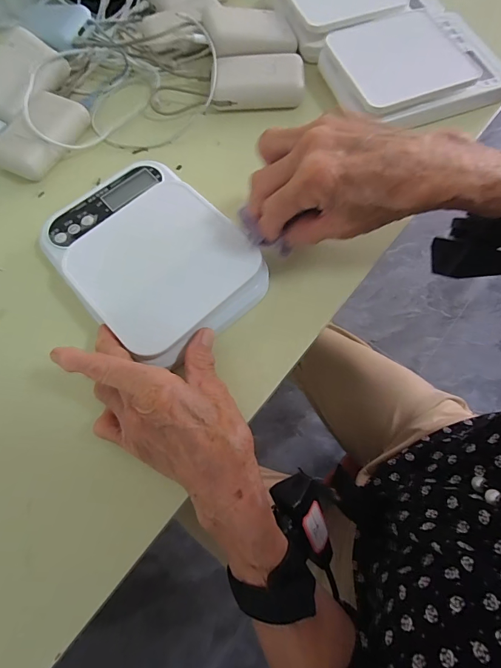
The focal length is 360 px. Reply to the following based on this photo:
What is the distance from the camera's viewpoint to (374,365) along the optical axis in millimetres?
574

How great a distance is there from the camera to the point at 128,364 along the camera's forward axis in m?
0.242

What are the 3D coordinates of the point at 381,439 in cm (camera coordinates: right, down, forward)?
(18.3, 14.8, 50.4)

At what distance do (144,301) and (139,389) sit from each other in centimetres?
9.2

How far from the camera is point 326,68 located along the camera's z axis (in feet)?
1.312

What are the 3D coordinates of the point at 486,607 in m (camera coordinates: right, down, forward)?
(0.124, 0.143, 0.189)

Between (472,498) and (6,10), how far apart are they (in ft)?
2.557

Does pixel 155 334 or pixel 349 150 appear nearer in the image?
pixel 349 150

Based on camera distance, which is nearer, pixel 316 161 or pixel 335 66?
pixel 316 161

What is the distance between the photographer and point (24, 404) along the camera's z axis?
30.8 cm

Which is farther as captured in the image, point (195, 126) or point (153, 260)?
point (195, 126)

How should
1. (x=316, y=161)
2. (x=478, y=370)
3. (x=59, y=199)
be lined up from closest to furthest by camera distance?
1. (x=316, y=161)
2. (x=59, y=199)
3. (x=478, y=370)

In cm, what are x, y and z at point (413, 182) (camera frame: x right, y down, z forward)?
(10.3, -9.6, 22.7)

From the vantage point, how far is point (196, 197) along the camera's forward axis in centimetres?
32.6

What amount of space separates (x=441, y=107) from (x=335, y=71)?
0.118 m

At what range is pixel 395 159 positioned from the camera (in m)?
0.224

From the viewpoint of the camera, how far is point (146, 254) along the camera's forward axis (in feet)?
1.001

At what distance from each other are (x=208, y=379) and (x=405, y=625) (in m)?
0.198

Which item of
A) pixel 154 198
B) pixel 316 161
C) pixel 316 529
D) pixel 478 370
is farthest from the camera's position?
pixel 478 370

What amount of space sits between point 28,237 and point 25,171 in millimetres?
73

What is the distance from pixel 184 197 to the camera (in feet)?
1.068

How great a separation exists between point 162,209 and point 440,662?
0.363 meters

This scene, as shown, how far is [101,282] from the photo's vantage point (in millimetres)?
298
